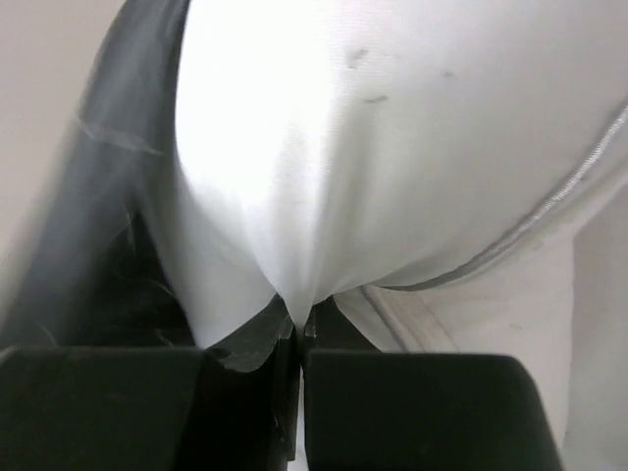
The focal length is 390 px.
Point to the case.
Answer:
(107, 216)

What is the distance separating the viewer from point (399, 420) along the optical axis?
0.030m

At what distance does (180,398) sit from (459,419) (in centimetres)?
2.2

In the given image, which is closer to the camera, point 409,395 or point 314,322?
point 409,395

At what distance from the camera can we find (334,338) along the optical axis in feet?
0.277

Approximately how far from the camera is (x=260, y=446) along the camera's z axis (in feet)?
0.202

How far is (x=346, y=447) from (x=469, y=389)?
0.036 ft

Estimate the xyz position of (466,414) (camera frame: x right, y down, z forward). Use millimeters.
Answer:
(11, 14, 30)

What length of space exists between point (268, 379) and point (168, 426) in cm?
2.0

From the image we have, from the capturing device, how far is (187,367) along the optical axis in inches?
1.29

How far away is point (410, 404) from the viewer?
0.030 m

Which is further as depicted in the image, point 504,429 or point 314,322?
point 314,322

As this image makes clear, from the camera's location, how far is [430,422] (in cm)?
3.0

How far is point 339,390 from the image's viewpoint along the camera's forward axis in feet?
0.103

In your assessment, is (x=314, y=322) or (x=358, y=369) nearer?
(x=358, y=369)

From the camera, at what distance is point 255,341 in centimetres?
8.2

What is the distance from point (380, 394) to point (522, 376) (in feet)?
0.041

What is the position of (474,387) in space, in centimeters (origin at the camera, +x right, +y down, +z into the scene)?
(1.3, 1.3, 3.1)
